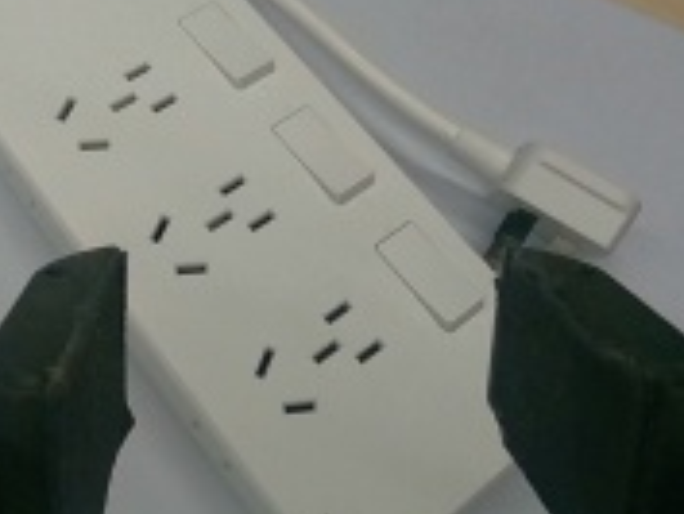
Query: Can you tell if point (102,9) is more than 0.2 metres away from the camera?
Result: Yes
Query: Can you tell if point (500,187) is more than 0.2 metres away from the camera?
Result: Yes
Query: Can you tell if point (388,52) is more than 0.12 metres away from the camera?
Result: Yes
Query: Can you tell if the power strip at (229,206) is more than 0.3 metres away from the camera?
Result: No
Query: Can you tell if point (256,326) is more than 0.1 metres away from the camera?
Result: Yes
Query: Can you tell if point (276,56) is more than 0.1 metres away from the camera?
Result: Yes
